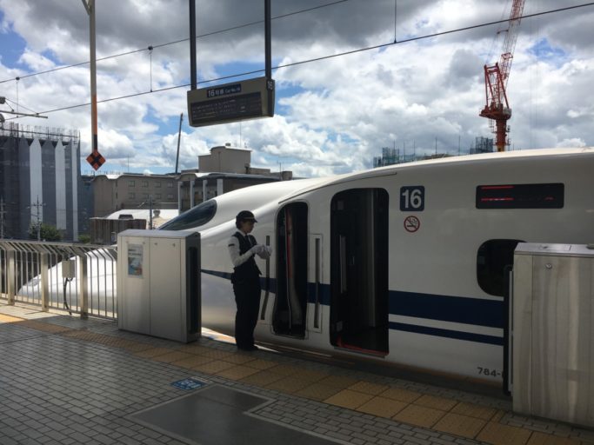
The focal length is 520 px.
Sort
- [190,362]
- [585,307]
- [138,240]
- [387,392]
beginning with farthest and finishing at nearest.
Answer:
[138,240] > [190,362] > [387,392] > [585,307]

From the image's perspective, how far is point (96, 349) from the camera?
6.99 metres

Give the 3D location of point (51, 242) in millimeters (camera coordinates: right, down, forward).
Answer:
(-4475, 373, 9492)

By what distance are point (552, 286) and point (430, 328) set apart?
5.06ft

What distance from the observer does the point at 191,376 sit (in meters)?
5.85

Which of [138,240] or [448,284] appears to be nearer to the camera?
[448,284]

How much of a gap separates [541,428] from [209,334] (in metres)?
5.29

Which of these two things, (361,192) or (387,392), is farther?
(361,192)

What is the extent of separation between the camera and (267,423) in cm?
453

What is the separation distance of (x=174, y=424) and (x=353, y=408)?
1.63 metres

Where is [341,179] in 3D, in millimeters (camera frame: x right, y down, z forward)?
(536, -520, 6289)

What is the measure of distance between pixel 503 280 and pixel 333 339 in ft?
7.73

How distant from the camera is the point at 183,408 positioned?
4.92m

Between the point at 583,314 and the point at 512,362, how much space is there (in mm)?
751

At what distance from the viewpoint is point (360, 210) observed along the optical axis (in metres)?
7.13

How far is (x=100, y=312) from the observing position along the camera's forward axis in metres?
9.10

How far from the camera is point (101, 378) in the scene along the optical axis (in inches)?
229

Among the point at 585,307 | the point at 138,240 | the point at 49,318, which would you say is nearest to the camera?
the point at 585,307

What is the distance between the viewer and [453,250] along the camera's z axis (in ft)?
17.7

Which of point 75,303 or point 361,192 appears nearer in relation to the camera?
point 361,192

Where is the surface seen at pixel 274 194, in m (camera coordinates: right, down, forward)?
(-0.38, -0.47, 8.71)

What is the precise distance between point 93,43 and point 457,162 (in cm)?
1323

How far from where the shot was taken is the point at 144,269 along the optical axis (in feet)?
24.7
